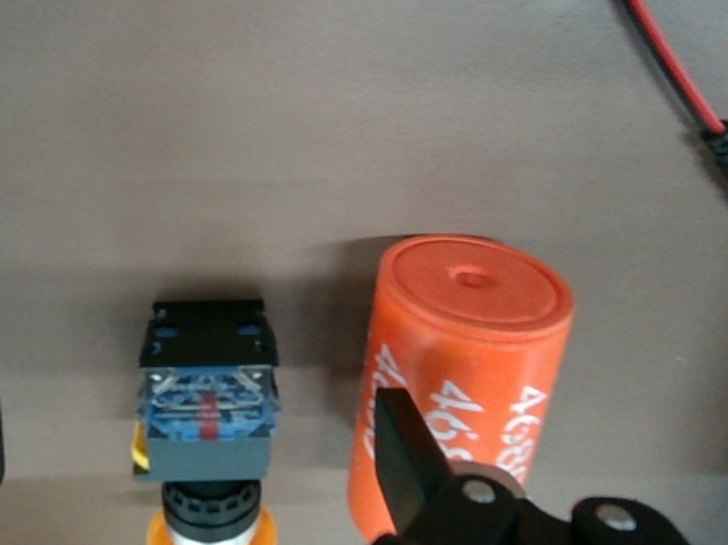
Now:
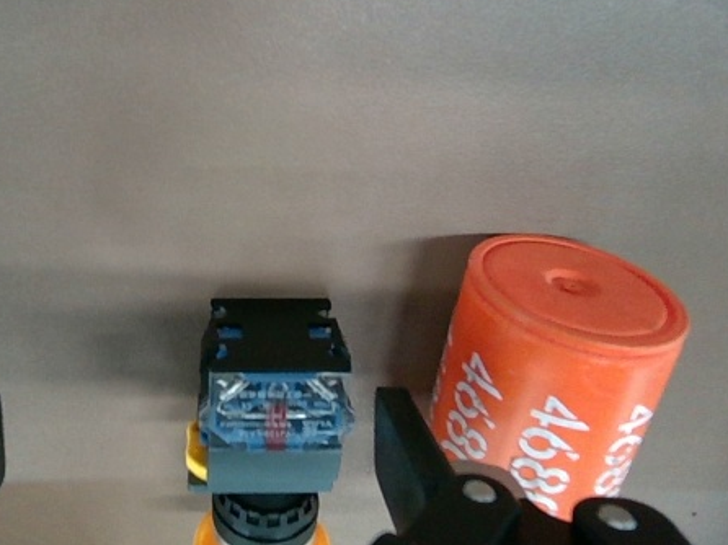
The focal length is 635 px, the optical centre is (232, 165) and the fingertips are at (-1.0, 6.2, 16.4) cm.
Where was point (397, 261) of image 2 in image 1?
[322, 263]
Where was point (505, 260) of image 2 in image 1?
[414, 258]
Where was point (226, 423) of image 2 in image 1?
[161, 414]
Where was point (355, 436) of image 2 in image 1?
[285, 426]
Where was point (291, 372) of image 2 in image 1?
[219, 366]
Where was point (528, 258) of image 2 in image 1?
[436, 256]
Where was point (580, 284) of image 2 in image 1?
[481, 278]
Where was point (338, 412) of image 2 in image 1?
[264, 402]
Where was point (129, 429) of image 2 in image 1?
[83, 425]
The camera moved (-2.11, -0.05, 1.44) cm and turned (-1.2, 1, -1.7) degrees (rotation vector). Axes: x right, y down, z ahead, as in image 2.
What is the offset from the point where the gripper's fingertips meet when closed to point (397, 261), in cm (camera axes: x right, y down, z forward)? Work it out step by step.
Match in image 1: (322, 263)
Lens distortion: small
Without the rotation = (322, 263) rotated by (1.2, -1, 1.7) degrees = (308, 252)
Shift in x = 308 − 397 = -89 px
Pixels from centre = 308 − 232 = 76 px
Depth = (focal length × move right − pixels from centre × move ahead) ÷ shift = (635 × (-2.11) − 76 × 1.44) ÷ (-89) = (-1339.85 − 109.44) ÷ (-89) = -1449.29 ÷ (-89) = 16.3 cm
Right of the camera = (x − centre x) × depth ÷ focal length = (397 − 232) × 16.3 ÷ 635 = 4.2 cm
Down from the camera = (y − centre y) × depth ÷ focal length = (261 − 165) × 16.3 ÷ 635 = 2.5 cm
From the fingertips = (right, down, depth) − fingertips = (4.2, 2.5, 16.3) − (-1.0, 6.2, 16.4) = (5.2, -3.7, -0.1) cm
Would closing now pinch that exact spot? no
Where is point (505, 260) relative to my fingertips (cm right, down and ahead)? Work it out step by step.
Match in image 1: (414, 258)
Lens distortion: small
Without the rotation = (414, 258) rotated by (1.2, -1, 1.7) degrees = (399, 249)
Shift in x = 399 − 505 = -106 px
Pixels from centre = 399 − 232 = 167 px
Depth = (focal length × move right − pixels from centre × move ahead) ÷ shift = (635 × (-2.11) − 167 × 1.44) ÷ (-106) = (-1339.85 − 240.48) ÷ (-106) = -1580.33 ÷ (-106) = 14.9 cm
Right of the camera = (x − centre x) × depth ÷ focal length = (505 − 232) × 14.9 ÷ 635 = 6.4 cm
Down from the camera = (y − centre y) × depth ÷ focal length = (260 − 165) × 14.9 ÷ 635 = 2.2 cm
From the fingertips = (right, down, depth) − fingertips = (6.4, 2.2, 14.9) − (-1.0, 6.2, 16.4) = (7.4, -4.0, -1.5) cm
Would closing now pinch that exact spot? no
